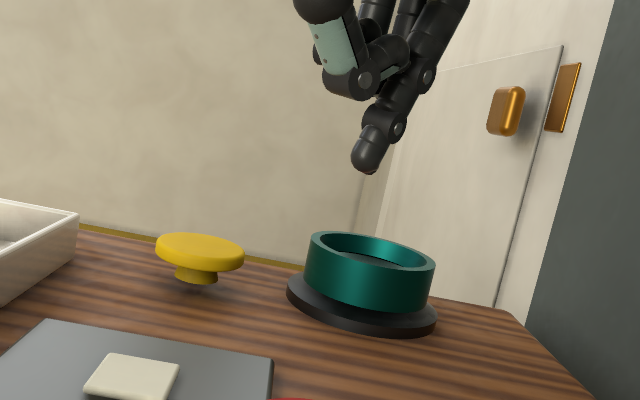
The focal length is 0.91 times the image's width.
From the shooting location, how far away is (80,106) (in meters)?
3.446

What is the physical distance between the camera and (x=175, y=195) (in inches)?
139.86

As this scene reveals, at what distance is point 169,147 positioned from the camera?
3.503 metres

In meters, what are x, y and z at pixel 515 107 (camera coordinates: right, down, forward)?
(0.299, -0.142, 0.895)

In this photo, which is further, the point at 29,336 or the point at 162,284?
the point at 162,284

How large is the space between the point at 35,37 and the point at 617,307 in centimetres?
354.5

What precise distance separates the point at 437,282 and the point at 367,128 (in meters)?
1.050

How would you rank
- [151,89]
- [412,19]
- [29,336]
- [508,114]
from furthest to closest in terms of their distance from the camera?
[151,89]
[508,114]
[29,336]
[412,19]

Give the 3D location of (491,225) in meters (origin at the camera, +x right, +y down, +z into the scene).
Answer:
(0.295, 0.044, 1.005)

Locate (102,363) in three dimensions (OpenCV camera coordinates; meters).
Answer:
(-0.141, 0.106, 0.380)

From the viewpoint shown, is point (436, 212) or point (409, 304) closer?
point (409, 304)

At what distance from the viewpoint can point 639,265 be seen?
579 millimetres

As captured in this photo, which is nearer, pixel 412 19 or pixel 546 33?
pixel 412 19

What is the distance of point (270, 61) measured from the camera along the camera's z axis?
135.42 inches

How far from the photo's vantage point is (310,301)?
59.6 cm

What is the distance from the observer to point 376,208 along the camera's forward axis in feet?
9.629

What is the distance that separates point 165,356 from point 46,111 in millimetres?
3435

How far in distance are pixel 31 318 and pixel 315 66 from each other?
312.6cm

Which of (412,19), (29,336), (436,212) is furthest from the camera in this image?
(436,212)

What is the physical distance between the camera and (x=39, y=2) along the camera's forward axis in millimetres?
3342

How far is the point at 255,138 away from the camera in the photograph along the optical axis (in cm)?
351.2

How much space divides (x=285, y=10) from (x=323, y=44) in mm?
3351

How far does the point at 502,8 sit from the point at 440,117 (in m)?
0.363
